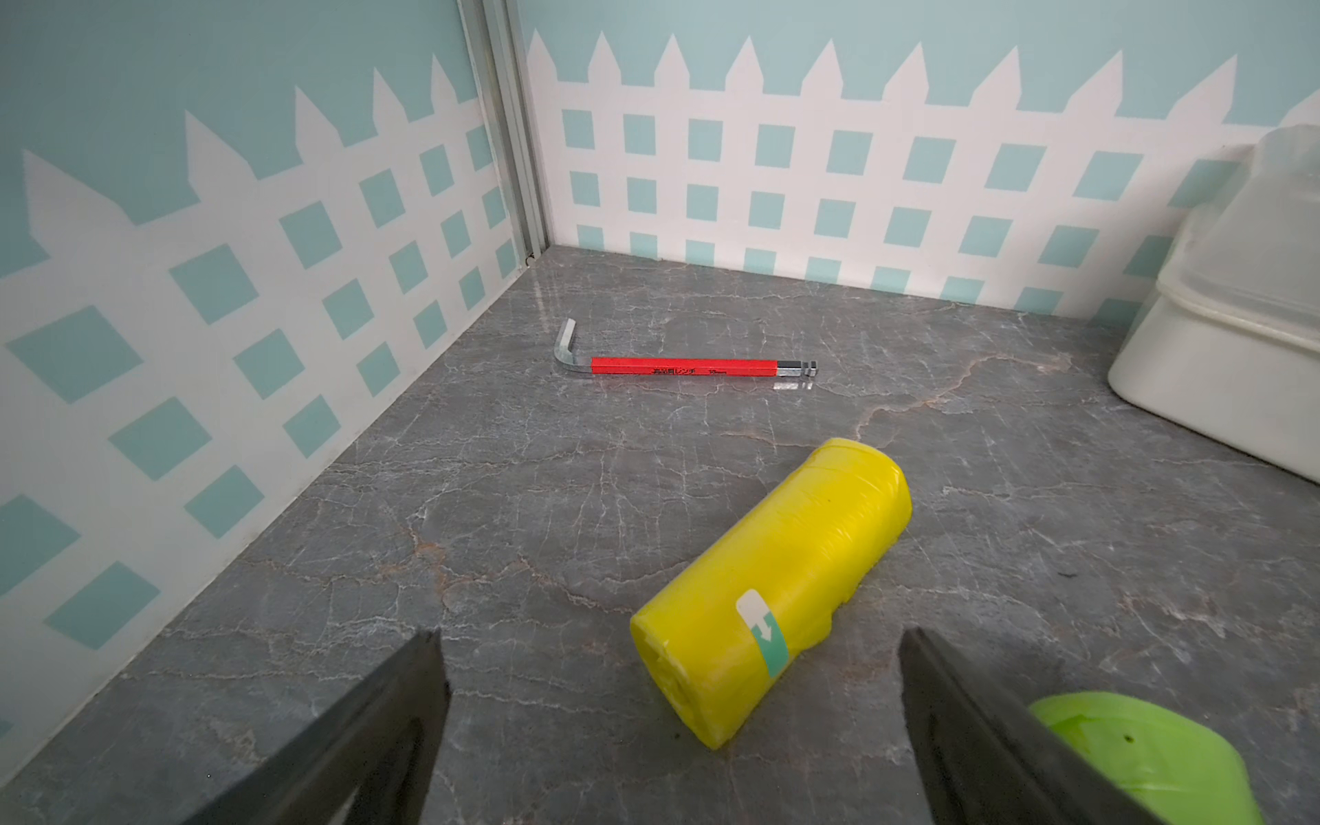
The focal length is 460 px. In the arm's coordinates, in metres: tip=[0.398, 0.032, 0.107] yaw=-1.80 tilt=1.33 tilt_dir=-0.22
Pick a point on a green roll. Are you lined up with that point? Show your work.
Green roll: pixel (1143, 757)
Where the gripper would land, going straight down: (669, 790)
Offset right in the picture ≈ 0.135 m
Offset up in the picture ≈ -0.001 m
Picture right, in the arm's axes = (cos(yaw), sin(yaw)) = (cos(-1.80), sin(-1.80)) = (-0.227, -0.974)
Picture up, in the arm's axes = (-sin(yaw), cos(yaw)) = (0.974, -0.227)
Move = offset right × picture right + offset up × picture up = 0.135 × (-0.227, -0.974) + (-0.001) × (0.974, -0.227) = (-0.032, -0.131) m
Target = tip + move = (0.398, 0.032) + (-0.032, -0.131) = (0.366, -0.099) m
Distance to move = √((-0.032)² + (-0.131)²) = 0.135 m
Lined up (within 0.02 m)? 0.135 ≥ 0.02, so no
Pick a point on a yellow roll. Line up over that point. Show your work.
Yellow roll: pixel (772, 585)
Where the gripper would land, going straight down: (669, 790)
Offset right in the picture ≈ 0.038 m
Offset up in the picture ≈ 0.048 m
Picture right, in the arm's axes = (cos(yaw), sin(yaw)) = (cos(-1.80), sin(-1.80)) = (-0.227, -0.974)
Picture up, in the arm's axes = (-sin(yaw), cos(yaw)) = (0.974, -0.227)
Move = offset right × picture right + offset up × picture up = 0.038 × (-0.227, -0.974) + 0.048 × (0.974, -0.227) = (0.038, -0.048) m
Target = tip + move = (0.398, 0.032) + (0.038, -0.048) = (0.436, -0.016) m
Distance to move = √(0.038² + (-0.048)²) = 0.061 m
Lined up before the move (within 0.02 m)? 0.061 ≥ 0.02, so no
